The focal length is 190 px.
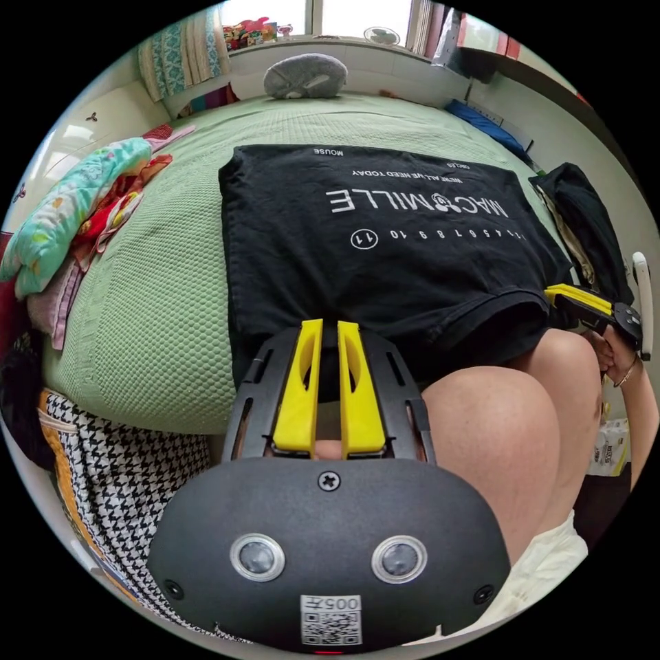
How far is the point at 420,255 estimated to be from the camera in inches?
7.55

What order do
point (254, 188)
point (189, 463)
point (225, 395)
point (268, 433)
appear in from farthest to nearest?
point (189, 463) > point (254, 188) > point (225, 395) > point (268, 433)

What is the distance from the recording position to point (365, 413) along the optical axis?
2.89 inches

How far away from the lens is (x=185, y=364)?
164 millimetres

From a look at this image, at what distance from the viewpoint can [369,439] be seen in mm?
65

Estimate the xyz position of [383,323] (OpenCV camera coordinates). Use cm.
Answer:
(4.8, -1.2, 18.0)

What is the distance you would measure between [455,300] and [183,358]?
0.296 metres

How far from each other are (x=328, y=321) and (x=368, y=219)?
0.133 m

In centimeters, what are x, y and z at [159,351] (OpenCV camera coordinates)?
(-19.3, 1.7, 16.3)

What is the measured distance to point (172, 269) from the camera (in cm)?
18.7

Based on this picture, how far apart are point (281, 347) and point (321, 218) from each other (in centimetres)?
17.6

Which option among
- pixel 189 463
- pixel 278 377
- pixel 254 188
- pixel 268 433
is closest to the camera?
pixel 268 433

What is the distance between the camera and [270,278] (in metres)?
0.185

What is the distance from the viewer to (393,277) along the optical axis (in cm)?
18.8

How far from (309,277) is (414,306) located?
4.34 inches

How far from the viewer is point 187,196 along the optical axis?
8.22 inches

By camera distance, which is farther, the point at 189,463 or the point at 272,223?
the point at 189,463

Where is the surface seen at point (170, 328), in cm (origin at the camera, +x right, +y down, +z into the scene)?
(-18.1, -0.8, 16.9)

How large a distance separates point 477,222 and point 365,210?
0.183 meters

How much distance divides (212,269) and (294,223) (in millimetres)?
108

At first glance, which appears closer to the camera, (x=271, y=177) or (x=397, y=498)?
(x=397, y=498)

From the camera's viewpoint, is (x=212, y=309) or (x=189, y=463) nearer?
(x=212, y=309)

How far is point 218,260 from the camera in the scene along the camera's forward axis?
19.0cm
